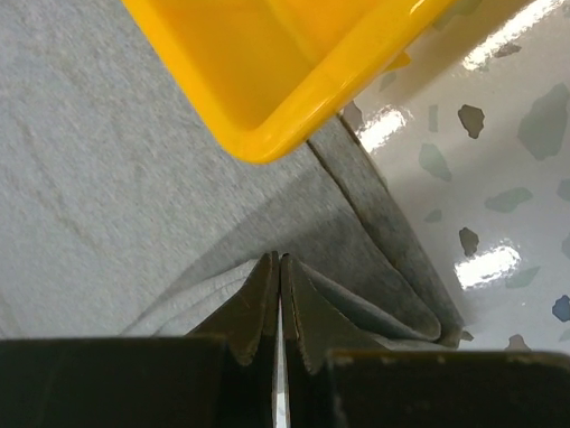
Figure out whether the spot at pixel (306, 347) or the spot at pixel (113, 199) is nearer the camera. the spot at pixel (306, 347)
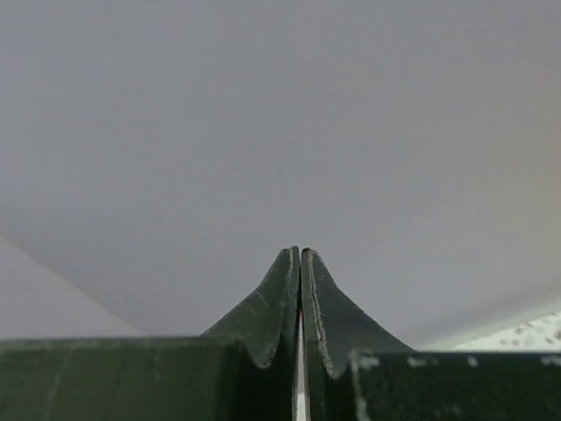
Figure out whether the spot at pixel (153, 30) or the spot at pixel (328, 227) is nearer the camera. the spot at pixel (153, 30)
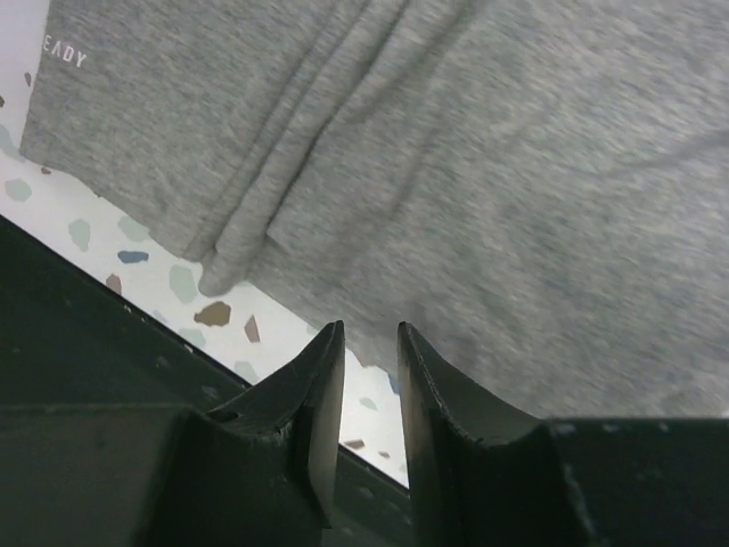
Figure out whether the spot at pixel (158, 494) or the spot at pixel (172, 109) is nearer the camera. the spot at pixel (158, 494)
